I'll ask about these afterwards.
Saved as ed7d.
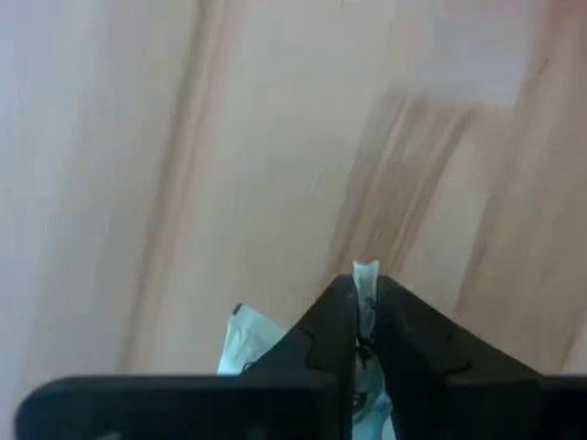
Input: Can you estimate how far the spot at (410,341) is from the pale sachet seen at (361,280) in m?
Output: 0.035 metres
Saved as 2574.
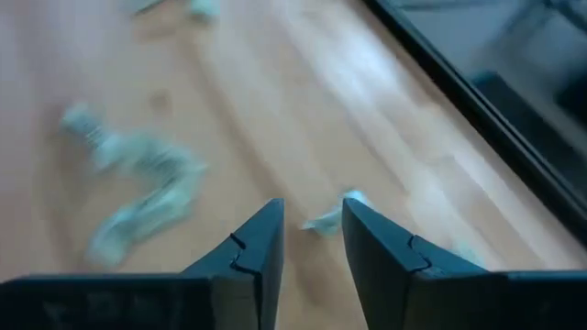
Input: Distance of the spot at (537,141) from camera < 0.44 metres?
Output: yes
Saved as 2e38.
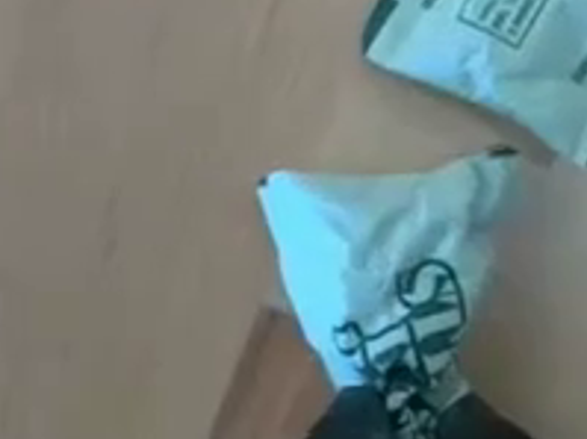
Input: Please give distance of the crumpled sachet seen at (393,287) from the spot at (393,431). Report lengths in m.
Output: 0.015 metres
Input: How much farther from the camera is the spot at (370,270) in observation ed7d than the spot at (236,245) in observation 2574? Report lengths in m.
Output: 0.036 metres
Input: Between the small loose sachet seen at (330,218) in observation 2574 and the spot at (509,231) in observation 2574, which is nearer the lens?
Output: the small loose sachet seen at (330,218) in observation 2574
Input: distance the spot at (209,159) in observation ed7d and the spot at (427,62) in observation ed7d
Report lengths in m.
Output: 0.072 metres
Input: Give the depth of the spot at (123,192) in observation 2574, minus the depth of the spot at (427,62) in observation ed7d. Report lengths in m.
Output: 0.074 metres
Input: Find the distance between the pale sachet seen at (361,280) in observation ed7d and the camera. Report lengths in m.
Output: 0.102 metres
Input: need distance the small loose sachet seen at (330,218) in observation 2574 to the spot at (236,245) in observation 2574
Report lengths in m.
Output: 0.145 metres
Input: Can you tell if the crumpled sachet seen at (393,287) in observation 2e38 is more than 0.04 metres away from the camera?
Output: yes
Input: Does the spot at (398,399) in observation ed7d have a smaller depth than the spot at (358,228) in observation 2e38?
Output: yes
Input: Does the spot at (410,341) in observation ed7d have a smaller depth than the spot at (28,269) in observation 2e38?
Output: yes
